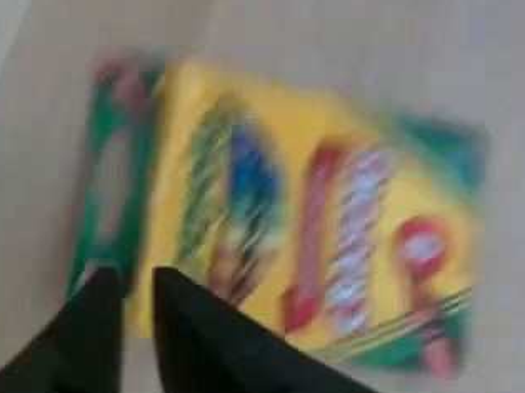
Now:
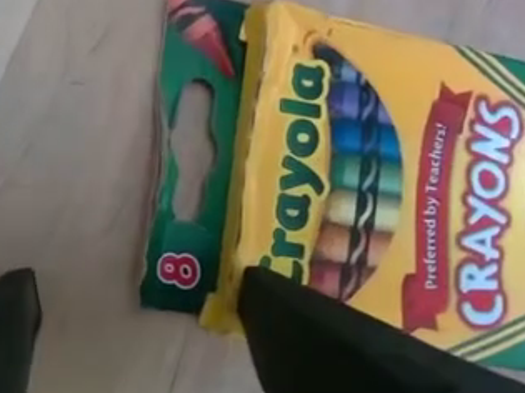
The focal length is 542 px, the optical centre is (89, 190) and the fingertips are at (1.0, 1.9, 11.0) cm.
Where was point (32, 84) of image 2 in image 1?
[4, 118]
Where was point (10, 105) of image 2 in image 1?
out of view
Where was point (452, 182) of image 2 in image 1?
[329, 213]
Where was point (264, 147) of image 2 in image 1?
[169, 185]
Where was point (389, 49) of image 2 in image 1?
[280, 97]
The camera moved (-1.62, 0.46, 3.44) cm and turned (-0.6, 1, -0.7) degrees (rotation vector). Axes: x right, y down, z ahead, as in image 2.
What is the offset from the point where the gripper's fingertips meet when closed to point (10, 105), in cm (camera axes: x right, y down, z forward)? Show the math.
Match in image 1: out of view, so can't triangulate
Depth ≈ 10.7 cm
Right of the camera = (x - centre x) * depth / focal length = (10 - 89) * 10.7 / 542 = -1.6 cm
Down from the camera = (y - centre y) * depth / focal length = (105 - 190) * 10.7 / 542 = -1.7 cm
From the fingertips = (right, down, depth) - fingertips = (-1.6, -1.7, 10.7) - (1.0, 1.9, 11.0) = (-2.6, -3.6, -0.3) cm
Between the fingers? no
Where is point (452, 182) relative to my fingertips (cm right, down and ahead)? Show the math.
Match in image 1: (329, 213)
Lens distortion: small
With the camera's turn undone = (329, 213) rotated by (0.6, -1, 0.7) degrees = (317, 210)
Parallax in x = 317 - 452 = -135 px
Pixels from centre = 317 - 89 = 228 px
Depth = (focal length * move right - pixels from centre * move ahead) / parallax = (542 * (-1.62) - 228 * 3.44) / (-135) = (-878.04 - 784.32) / (-135) = -1662.36 / (-135) = 12.3 cm
Right of the camera = (x - centre x) * depth / focal length = (452 - 89) * 12.3 / 542 = 8.2 cm
Down from the camera = (y - centre y) * depth / focal length = (182 - 190) * 12.3 / 542 = -0.2 cm
From the fingertips = (right, down, depth) - fingertips = (8.2, -0.2, 12.3) - (1.0, 1.9, 11.0) = (7.2, -2.1, 1.3) cm
Between the fingers? no
